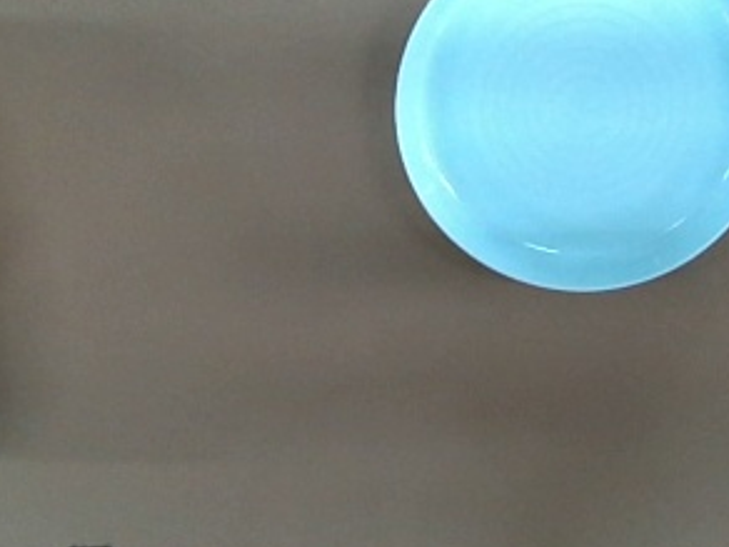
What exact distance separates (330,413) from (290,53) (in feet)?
0.678

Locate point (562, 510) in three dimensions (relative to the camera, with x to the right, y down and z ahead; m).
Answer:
(0.118, 0.139, 0.566)

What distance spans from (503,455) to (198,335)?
18.6 centimetres

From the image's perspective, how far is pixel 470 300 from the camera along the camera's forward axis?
1.713 ft

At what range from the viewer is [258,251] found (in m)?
0.532

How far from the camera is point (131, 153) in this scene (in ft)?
1.709

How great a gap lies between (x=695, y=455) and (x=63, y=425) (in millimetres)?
369

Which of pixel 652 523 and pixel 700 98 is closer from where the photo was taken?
pixel 700 98

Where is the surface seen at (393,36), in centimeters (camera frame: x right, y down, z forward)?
(1.5, -11.7, 47.3)

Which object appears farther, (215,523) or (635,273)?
(215,523)

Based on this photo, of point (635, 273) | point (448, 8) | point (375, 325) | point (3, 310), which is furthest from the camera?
point (3, 310)

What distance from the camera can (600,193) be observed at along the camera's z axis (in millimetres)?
481

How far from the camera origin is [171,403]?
1.902 ft

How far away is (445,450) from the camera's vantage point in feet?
1.845

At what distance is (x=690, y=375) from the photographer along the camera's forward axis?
51.8cm

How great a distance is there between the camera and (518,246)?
1.622 ft

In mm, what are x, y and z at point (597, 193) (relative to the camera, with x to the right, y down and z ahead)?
(119, -41, 481)

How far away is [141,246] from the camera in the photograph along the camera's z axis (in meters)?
0.542

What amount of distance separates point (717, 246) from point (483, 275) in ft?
0.407

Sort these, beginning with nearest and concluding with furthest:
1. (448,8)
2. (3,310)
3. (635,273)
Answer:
1. (448,8)
2. (635,273)
3. (3,310)

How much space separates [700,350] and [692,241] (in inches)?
2.86

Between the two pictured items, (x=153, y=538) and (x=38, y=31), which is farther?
(x=153, y=538)

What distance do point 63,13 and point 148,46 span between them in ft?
0.147
